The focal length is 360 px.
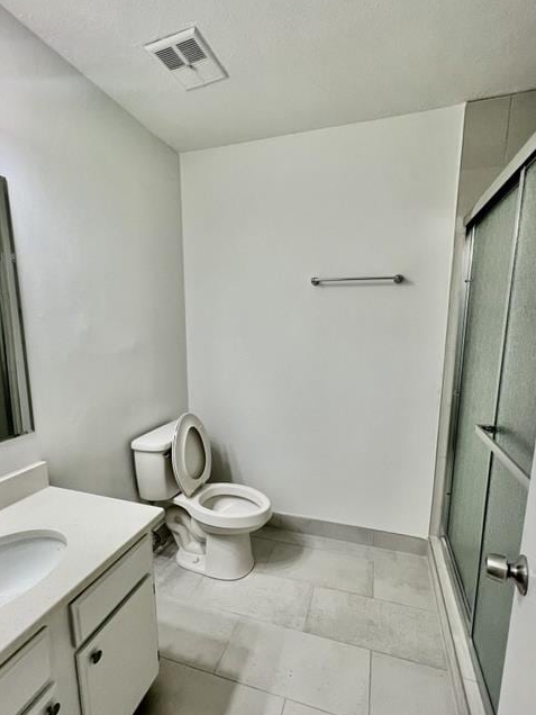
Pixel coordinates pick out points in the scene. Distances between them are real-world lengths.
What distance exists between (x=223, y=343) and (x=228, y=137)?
1.16 metres

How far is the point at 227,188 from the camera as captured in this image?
222 centimetres

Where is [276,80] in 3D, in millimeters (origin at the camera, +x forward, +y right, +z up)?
(1644, 38, 1187)

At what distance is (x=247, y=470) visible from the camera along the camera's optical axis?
92.3 inches

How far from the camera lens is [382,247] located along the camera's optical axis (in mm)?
1989

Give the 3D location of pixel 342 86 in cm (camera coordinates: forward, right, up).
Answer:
(168, 33, 119)

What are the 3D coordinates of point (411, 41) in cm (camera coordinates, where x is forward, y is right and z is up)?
(143, 54, 117)

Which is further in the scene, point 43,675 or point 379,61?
point 379,61

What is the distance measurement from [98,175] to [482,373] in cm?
191

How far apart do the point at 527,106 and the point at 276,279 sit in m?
1.39

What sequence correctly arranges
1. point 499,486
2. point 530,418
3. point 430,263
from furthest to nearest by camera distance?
1. point 430,263
2. point 499,486
3. point 530,418

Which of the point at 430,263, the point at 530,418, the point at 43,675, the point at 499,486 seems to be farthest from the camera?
the point at 430,263

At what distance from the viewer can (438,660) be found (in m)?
1.40

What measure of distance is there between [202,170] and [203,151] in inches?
4.1

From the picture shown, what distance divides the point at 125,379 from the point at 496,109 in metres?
2.20

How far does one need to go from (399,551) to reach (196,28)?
266cm

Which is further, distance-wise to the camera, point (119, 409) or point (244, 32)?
point (119, 409)

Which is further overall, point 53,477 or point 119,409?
point 119,409

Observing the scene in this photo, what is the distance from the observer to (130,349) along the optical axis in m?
1.88

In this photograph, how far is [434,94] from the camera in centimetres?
175

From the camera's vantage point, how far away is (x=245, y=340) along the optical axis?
89.6 inches

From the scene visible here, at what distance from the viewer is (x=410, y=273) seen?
6.42 feet

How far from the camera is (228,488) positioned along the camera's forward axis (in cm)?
208
